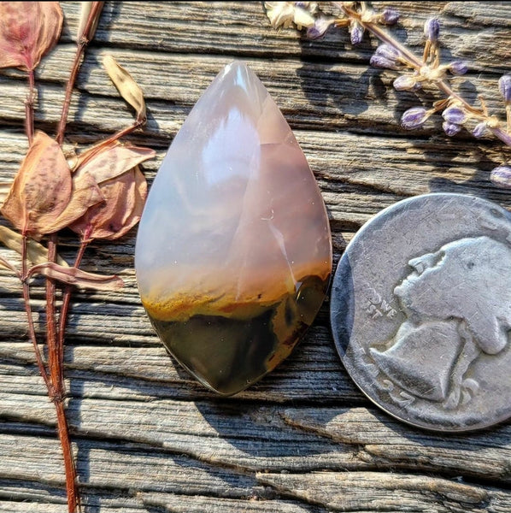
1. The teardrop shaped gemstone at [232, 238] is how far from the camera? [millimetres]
78 millimeters.
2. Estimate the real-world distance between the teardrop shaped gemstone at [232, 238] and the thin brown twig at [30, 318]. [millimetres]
23 millimeters.
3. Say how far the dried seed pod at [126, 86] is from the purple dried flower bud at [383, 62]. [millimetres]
27 millimeters.
